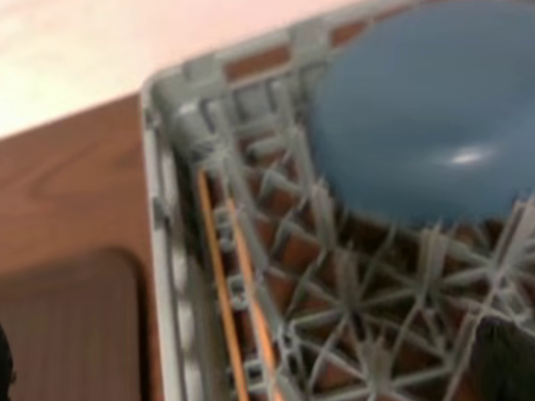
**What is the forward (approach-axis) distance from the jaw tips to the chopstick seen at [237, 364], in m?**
0.168m forward.

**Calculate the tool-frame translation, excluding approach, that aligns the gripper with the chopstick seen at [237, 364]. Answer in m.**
0.003m right; 0.169m down.

